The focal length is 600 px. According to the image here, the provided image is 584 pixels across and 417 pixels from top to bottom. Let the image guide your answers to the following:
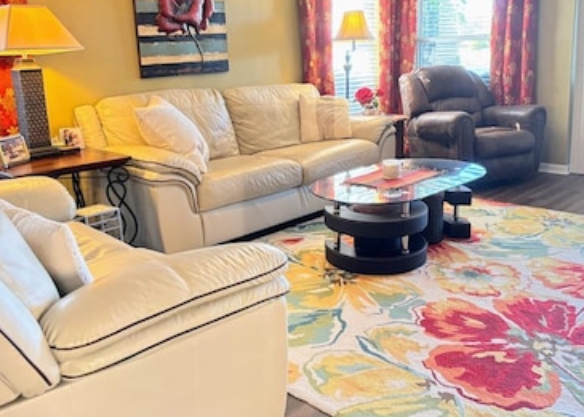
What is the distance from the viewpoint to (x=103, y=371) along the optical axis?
141 centimetres

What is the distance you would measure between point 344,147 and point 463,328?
207cm

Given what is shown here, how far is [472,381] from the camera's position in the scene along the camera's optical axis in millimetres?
2174

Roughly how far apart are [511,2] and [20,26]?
4.08m

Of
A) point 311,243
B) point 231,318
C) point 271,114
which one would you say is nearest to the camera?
point 231,318

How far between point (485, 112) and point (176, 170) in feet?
10.4

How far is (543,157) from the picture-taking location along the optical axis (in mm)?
5570

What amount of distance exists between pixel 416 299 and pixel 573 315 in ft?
2.26

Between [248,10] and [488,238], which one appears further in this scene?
[248,10]

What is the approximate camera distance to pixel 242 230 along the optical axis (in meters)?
3.78

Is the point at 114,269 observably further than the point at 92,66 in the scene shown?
No

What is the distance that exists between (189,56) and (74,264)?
122 inches

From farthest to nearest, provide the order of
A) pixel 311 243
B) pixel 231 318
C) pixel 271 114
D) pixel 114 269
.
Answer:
pixel 271 114, pixel 311 243, pixel 114 269, pixel 231 318

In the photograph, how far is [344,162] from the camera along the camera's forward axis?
14.2 feet

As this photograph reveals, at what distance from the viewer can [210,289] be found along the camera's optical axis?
1559mm

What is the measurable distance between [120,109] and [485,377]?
2.78 m

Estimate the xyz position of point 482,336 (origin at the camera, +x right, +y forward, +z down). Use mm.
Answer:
(794, 2488, 532)

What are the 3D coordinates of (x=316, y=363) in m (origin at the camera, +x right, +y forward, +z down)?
(0.10, 2.36, 0.61)

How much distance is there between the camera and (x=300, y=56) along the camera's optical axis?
208 inches

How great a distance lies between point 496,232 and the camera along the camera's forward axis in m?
3.80

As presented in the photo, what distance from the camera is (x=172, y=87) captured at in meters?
4.38

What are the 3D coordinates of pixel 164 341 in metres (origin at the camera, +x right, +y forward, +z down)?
(-0.32, 1.51, 0.33)

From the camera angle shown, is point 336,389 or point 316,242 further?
point 316,242
